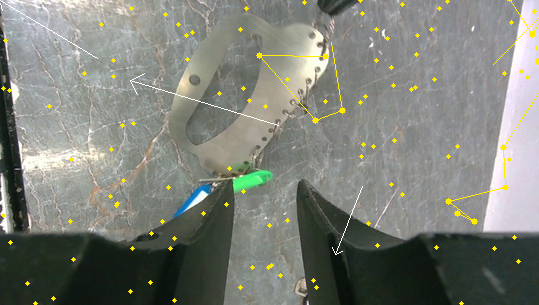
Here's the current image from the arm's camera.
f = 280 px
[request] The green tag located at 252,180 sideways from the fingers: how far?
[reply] left by 12 mm
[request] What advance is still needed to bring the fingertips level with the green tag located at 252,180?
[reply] 53 mm
